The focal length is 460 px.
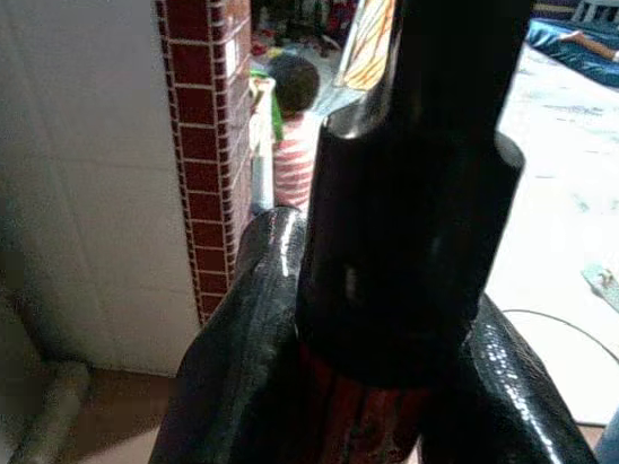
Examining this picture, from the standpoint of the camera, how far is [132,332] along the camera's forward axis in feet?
2.856

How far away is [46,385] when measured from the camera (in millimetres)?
837

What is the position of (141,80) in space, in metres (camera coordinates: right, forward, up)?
(-0.203, 0.560, 0.183)

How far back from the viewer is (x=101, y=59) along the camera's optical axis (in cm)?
55.1

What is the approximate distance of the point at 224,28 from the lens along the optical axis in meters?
0.518

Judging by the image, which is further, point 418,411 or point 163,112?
point 163,112

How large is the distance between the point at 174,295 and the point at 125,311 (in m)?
0.114

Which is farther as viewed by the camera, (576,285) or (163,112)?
(576,285)

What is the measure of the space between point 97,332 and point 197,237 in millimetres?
350

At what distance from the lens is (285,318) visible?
65 mm

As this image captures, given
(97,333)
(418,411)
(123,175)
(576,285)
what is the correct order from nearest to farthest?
(418,411)
(123,175)
(97,333)
(576,285)

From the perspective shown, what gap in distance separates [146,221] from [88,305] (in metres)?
0.252

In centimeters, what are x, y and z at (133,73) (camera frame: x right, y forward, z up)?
(-21.1, 55.6, 19.0)

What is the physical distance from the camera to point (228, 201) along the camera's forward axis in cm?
65.0

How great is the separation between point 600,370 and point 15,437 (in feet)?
3.780

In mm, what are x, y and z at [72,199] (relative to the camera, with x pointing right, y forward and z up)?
(-351, 689, 49)

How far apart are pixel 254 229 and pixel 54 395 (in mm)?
923

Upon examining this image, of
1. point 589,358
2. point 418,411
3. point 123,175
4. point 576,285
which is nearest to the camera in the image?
point 418,411

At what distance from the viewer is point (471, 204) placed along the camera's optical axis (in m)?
0.060

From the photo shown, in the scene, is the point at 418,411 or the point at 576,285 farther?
the point at 576,285

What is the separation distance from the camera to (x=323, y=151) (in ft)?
0.214

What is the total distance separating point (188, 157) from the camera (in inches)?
24.08

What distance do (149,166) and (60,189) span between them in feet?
0.509
